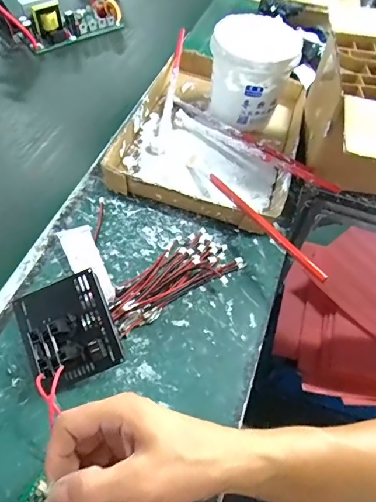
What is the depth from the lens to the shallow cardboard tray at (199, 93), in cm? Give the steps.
Edge pixels: (111, 142), (287, 194)
True size across the line of sight ~ 27.4 cm
Size in pixels = sqrt((287 - 111)**2 + (194 - 142)**2) = 184 px
Focal length ~ 390 px
Distance from the camera = focal length * true size / size in pixels = 390 * 27.4 / 184 = 58.1 cm
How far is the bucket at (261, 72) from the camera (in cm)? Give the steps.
Edge pixels: (254, 13), (254, 129)
True size across the line of sight ~ 17.2 cm
Size in pixels = 129 - 13 = 116 px
Distance from the camera = focal length * true size / size in pixels = 390 * 17.2 / 116 = 57.8 cm
